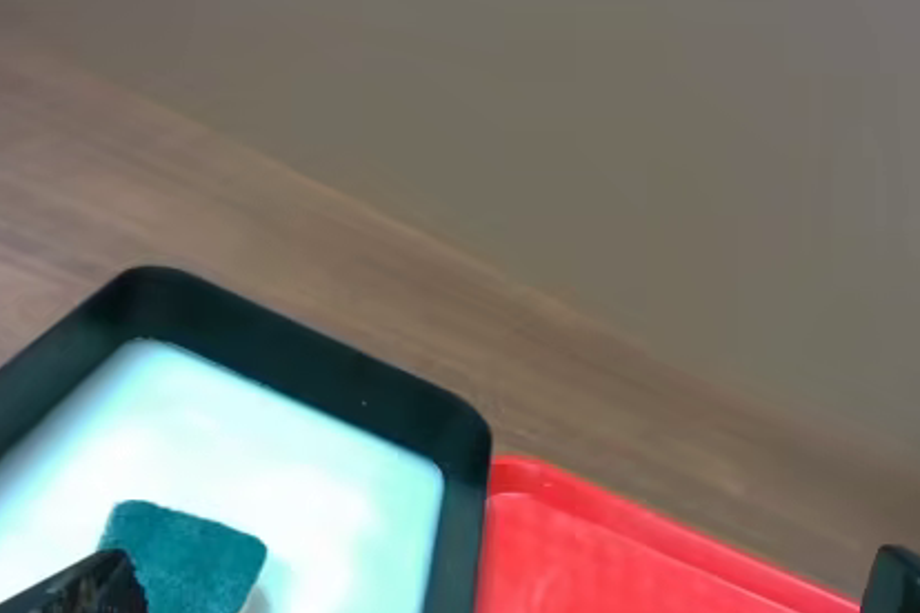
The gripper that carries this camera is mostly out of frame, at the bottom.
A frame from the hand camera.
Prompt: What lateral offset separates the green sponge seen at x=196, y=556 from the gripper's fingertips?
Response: About 10.2 cm left, I think.

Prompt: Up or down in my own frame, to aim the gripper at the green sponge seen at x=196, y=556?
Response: The gripper should go down.

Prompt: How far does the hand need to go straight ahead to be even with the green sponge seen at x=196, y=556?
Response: Approximately 10.9 cm.

